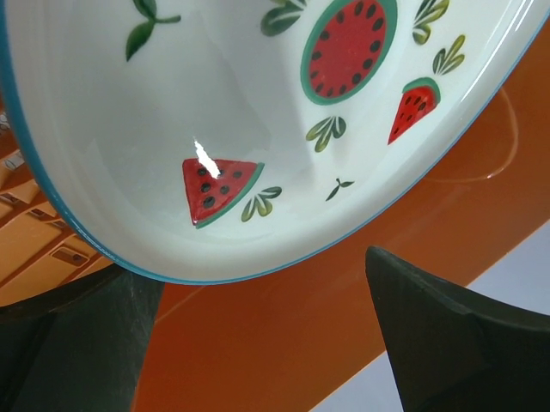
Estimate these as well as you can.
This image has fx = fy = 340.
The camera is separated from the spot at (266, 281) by 0.239 m.
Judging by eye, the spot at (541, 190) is 0.204 m from the camera.
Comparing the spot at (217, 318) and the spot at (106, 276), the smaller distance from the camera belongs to the spot at (106, 276).
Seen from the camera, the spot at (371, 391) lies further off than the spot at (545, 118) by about 0.702 m.
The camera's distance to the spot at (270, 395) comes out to 0.209 m.
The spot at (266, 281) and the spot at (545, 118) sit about 0.195 m from each other.
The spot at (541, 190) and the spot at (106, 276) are 0.242 m apart.
